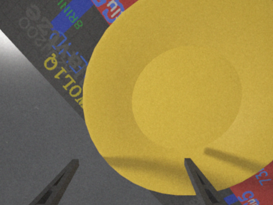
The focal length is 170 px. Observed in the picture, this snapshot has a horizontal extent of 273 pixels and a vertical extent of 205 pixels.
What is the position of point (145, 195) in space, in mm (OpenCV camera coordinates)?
(9, 93, 167)

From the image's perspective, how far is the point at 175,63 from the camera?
123 millimetres

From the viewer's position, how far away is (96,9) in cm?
11.9

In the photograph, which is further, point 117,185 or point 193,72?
point 117,185

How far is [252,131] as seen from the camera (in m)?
0.129

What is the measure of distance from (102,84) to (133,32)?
0.039 m

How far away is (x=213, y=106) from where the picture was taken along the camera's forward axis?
0.131 m

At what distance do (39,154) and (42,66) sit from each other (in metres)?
0.082

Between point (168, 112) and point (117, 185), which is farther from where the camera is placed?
point (117, 185)

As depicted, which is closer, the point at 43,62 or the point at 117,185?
the point at 43,62

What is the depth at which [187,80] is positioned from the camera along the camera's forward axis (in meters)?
0.126

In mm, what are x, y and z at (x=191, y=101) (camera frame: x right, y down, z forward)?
(43, 0, 131)

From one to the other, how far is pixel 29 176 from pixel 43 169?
1.9 cm

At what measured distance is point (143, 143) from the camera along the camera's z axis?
5.54 inches

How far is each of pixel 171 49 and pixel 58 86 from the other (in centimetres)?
9.2

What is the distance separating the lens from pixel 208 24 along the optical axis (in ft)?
0.357

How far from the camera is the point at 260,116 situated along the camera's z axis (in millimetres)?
125
